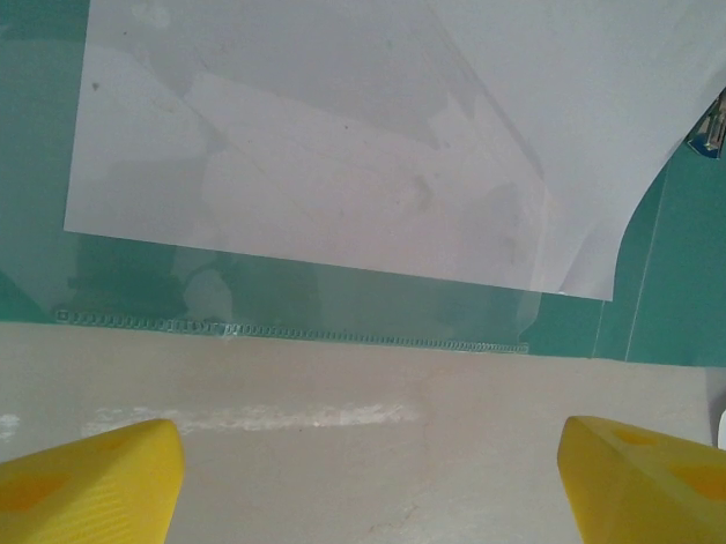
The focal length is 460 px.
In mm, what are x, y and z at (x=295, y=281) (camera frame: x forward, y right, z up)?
(142, -21, -3)

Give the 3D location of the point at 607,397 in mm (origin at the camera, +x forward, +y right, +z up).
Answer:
(222, 120, -62)

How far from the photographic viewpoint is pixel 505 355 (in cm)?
18.7

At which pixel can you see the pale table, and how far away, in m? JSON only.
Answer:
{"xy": [340, 389], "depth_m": 0.157}

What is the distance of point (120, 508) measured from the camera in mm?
73

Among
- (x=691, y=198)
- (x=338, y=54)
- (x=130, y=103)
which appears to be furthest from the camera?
(x=691, y=198)

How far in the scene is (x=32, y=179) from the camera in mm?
109

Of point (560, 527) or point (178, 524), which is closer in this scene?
point (178, 524)

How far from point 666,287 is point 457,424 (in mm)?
133

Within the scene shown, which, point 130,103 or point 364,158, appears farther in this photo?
point 364,158

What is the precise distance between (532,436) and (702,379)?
5.14 inches

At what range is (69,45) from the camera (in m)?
0.108

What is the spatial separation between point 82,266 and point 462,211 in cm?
12.0

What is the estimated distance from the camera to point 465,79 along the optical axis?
6.13 inches

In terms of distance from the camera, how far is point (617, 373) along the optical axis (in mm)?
222

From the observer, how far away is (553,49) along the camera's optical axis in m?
0.170

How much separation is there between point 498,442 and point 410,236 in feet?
0.338

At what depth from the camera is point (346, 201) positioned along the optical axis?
0.144 metres
